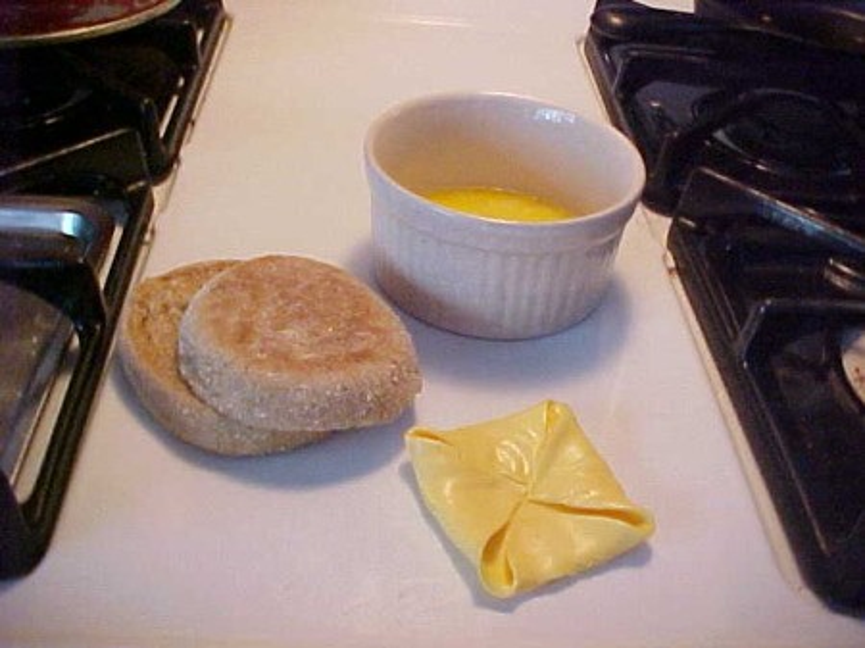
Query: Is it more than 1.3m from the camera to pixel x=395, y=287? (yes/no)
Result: no
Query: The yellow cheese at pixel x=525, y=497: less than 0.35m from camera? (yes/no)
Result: no
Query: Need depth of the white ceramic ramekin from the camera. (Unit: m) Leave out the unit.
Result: 0.53
